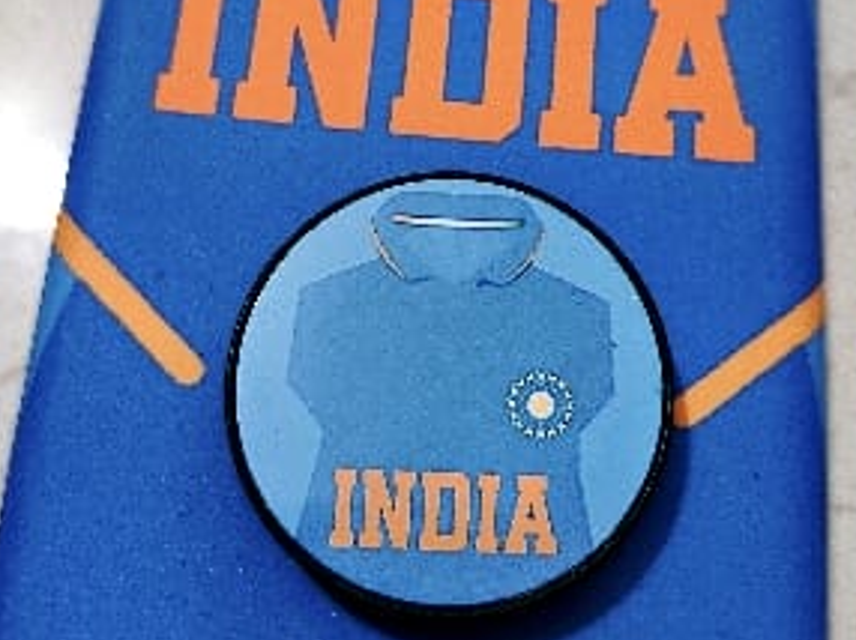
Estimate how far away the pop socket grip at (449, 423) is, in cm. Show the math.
Opposite edges: (229, 395), (669, 395)
Actual size ≈ 4.1 cm
Size in pixels = 669 - 229 = 440 px
Focal length ≈ 1250 px
Depth = focal length · actual size / size in pixels = 1250 · 4.1 / 440 = 11.6 cm
